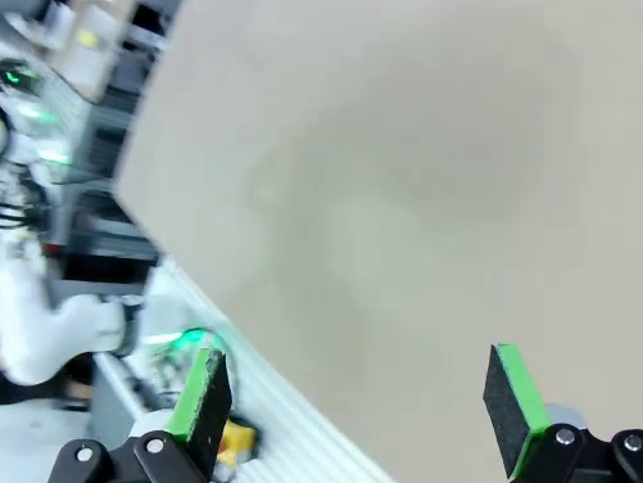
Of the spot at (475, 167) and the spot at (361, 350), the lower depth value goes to the spot at (475, 167).
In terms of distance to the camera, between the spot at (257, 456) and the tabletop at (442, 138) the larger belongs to the spot at (257, 456).
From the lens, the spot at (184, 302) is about 96.4 centimeters away.
